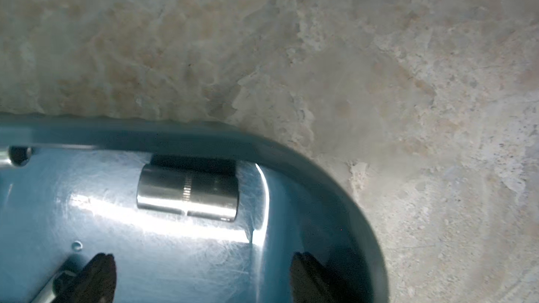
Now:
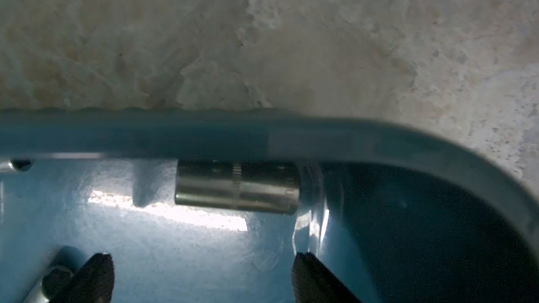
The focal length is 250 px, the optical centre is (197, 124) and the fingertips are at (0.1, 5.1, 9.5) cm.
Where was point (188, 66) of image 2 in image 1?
[245, 77]
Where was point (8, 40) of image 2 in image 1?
[97, 48]
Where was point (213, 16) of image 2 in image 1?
[269, 38]
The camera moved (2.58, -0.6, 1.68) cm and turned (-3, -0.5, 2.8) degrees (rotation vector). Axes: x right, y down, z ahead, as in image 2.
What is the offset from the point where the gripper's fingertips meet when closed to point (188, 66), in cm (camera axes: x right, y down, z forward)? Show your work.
Match in image 1: (245, 77)
Lens distortion: small
With the camera's turn undone = (245, 77) rotated by (3, 0.5, -2.8) degrees = (245, 61)
Disparity in x = 245 - 188 = 57 px
Pixels from centre = 245 - 197 = 48 px
Depth = (focal length * move right - pixels from centre * move ahead) / disparity = (250 * 2.58 - 48 * 1.68) / 57 = (645 - 80.64) / 57 = 564.36 / 57 = 9.9 cm
Right of the camera ~ -0.4 cm
Down from the camera ~ -2.1 cm
Offset = (right, down, depth) - fingertips = (-0.4, -2.1, 9.9) - (0.1, 5.1, 9.5) = (-0.5, -7.2, 0.4) cm
Would the fingertips close on that exact spot? no
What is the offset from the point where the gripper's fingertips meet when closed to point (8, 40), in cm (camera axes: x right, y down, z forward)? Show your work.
Match in image 1: (97, 48)
Lens distortion: small
With the camera's turn undone = (97, 48) rotated by (3, 0.5, -2.8) degrees = (94, 39)
Disparity in x = 94 - 8 = 86 px
Pixels from centre = 94 - 197 = -103 px
Depth = (focal length * move right - pixels from centre * move ahead) / disparity = (250 * 2.58 - (-103) * 1.68) / 86 = (645 - (-173.04)) / 86 = 818.04 / 86 = 9.5 cm
Right of the camera ~ -7.2 cm
Down from the camera ~ -3.0 cm
Offset = (right, down, depth) - fingertips = (-7.2, -3.0, 9.5) - (0.1, 5.1, 9.5) = (-7.3, -8.1, 0.0) cm
Would the fingertips close on that exact spot? no
